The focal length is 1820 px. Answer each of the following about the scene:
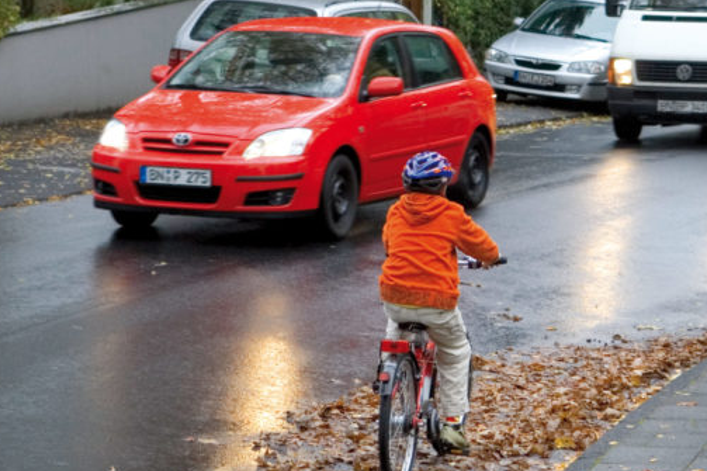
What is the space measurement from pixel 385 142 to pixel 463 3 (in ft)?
53.2

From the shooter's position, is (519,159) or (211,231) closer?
(211,231)

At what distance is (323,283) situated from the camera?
1213 centimetres

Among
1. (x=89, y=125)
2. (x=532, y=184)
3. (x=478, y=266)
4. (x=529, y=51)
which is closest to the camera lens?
(x=478, y=266)

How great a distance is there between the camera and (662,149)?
20859 millimetres

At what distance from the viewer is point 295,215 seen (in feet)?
44.0

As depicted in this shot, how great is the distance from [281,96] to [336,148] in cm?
69

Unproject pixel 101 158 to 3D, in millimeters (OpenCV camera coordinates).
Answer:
(-1874, -576, 13539)

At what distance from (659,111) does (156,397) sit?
13.0 meters

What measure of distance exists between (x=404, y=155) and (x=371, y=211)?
1.11 metres

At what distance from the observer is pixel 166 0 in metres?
24.4

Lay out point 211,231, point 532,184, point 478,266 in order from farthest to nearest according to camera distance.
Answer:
point 532,184 > point 211,231 > point 478,266

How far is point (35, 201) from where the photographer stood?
15.7 m

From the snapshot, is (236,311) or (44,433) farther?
(236,311)

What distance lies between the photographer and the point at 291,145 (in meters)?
13.4

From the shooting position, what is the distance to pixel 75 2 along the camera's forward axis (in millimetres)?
26249

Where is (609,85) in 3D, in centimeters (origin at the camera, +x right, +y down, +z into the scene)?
(298, -175, 2117)

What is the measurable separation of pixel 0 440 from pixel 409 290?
1.94 meters

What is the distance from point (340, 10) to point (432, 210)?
40.2 ft

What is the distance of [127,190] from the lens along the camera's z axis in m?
13.4

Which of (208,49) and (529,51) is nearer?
(208,49)

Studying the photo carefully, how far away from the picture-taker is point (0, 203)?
15372 millimetres

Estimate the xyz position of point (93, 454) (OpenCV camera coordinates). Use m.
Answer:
(-1.11, 0.94, 7.79)
